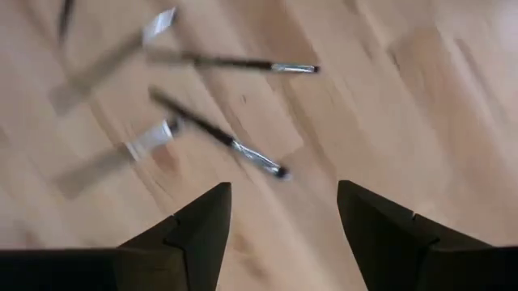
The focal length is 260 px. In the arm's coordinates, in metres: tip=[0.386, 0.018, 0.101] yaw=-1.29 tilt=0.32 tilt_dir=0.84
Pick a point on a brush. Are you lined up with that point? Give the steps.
Brush: pixel (272, 168)
Going straight down, the gripper lands at: (300, 156)
Gap right in the picture ≈ -0.023 m
Gap up in the picture ≈ -0.010 m
Picture right, in the arm's axes = (cos(yaw), sin(yaw)) = (cos(-1.29), sin(-1.29)) = (0.277, -0.961)
Picture up, in the arm's axes = (-sin(yaw), cos(yaw)) = (0.961, 0.277)
Move = gap right × picture right + gap up × picture up = -0.023 × (0.277, -0.961) + (-0.010) × (0.961, 0.277) = (-0.016, 0.019) m
New position = tip + move = (0.386, 0.018) + (-0.016, 0.019) = (0.370, 0.037) m
Length of the move = √((-0.016)² + 0.019²) = 0.025 m
Lined up (within 0.02 m)? 0.025 ≥ 0.02, so no
